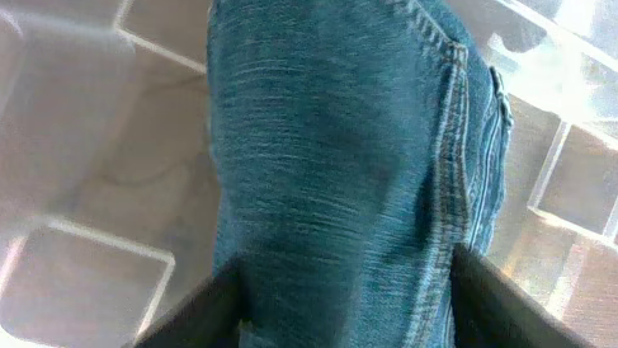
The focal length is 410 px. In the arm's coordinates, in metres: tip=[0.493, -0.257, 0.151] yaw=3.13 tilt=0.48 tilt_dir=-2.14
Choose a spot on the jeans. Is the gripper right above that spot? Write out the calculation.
Jeans: pixel (361, 117)
Going straight down, the gripper lands at: (355, 266)
Error right in the picture ≈ 0.000 m
Error up in the picture ≈ 0.034 m
Picture right, in the arm's axes = (cos(yaw), sin(yaw)) = (cos(3.13), sin(3.13)) = (-1.000, 0.012)
Picture up, in the arm's axes = (-sin(yaw), cos(yaw)) = (-0.012, -1.000)
Move = error right × picture right + error up × picture up = 0.000 × (-1.000, 0.012) + 0.034 × (-0.012, -1.000) = (0.000, -0.034) m
Target = tip + move = (0.493, -0.257) + (0.000, -0.034) = (0.493, -0.291) m
Length of the move = √(0.000² + (-0.034)²) = 0.034 m
Lined up (within 0.02 m)? 0.034 ≥ 0.02, so no
